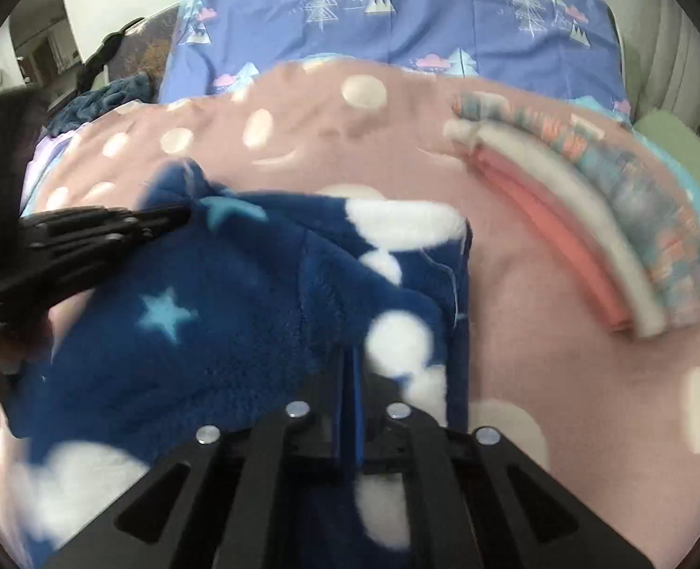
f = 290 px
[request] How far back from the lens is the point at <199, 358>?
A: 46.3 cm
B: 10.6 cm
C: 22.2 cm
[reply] B
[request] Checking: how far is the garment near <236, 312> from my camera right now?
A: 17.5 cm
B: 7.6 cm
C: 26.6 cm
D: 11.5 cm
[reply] D
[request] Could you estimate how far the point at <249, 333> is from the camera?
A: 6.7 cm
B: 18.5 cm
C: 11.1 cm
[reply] C
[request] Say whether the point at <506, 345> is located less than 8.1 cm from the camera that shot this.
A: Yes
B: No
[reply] B
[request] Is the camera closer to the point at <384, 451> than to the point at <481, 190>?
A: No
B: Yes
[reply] B
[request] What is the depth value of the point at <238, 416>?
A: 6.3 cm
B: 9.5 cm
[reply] B
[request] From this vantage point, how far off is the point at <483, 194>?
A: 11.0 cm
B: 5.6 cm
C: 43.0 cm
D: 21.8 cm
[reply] D
